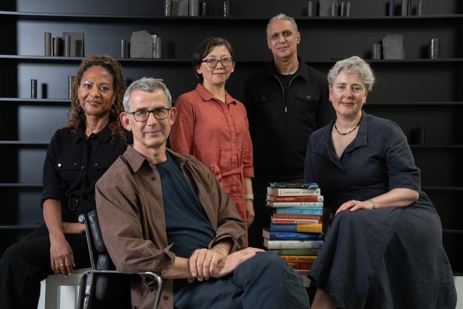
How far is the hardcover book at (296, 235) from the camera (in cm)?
256.8
